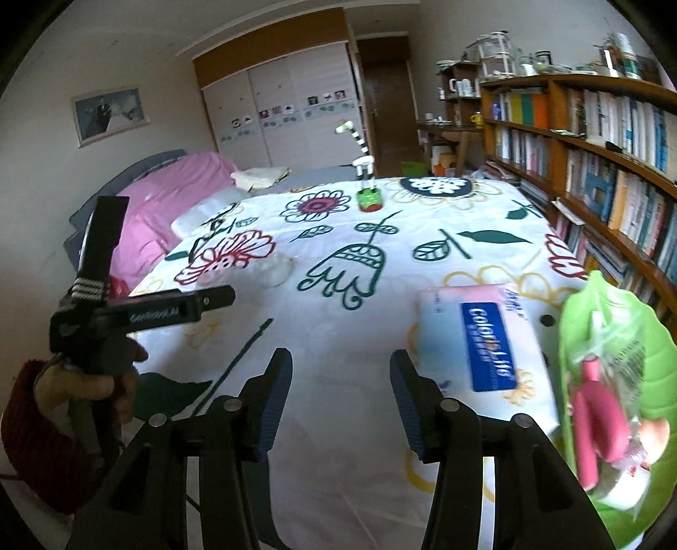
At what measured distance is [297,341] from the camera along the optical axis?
246mm

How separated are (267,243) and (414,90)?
531.0cm

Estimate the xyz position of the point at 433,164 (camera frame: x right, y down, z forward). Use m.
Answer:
(1.029, -1.338, 2.501)

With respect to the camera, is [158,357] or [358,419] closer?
[358,419]

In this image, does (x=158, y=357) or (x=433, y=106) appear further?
(x=433, y=106)

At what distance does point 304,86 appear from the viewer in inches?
107.68

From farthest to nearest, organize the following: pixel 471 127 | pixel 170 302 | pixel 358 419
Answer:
1. pixel 471 127
2. pixel 358 419
3. pixel 170 302

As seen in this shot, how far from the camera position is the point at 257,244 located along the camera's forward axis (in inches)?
16.75

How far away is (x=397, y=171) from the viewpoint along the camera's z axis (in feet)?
10.305

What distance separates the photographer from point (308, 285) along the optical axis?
0.310 meters

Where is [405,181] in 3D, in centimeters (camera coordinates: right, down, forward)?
(14.3, -22.7, 51.8)

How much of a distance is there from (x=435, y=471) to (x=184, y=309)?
7.84 inches

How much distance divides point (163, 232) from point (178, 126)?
93.61 inches

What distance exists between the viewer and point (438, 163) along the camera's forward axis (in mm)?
2453

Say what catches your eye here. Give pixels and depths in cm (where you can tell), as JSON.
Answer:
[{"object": "green leaf-shaped dish", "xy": [614, 322]}, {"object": "tissue pack", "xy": [482, 339], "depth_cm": 14.7}]

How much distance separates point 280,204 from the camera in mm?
556

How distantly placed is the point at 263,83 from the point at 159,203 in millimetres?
2700

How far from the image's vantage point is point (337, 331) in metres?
0.246
